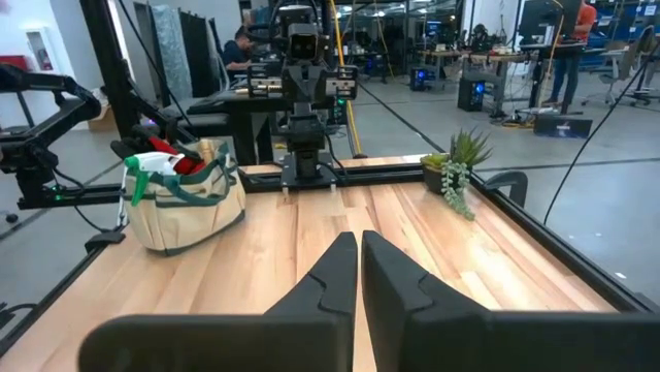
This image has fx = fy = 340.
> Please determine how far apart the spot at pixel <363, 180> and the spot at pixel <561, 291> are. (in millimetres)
I'd say 435 millimeters.
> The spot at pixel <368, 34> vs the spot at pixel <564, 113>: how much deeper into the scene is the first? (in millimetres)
Approximately 1979 millimeters.
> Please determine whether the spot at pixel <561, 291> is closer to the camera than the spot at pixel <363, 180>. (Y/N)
Y
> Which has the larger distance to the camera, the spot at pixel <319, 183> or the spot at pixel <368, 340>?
It's the spot at pixel <319, 183>.
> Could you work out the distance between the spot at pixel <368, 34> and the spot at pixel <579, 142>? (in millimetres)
That's roughly 4120 millimeters.
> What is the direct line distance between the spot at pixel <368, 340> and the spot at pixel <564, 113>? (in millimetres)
Estimated: 5156 millimeters.
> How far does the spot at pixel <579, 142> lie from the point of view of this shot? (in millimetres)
I'd estimate 3628 millimeters.
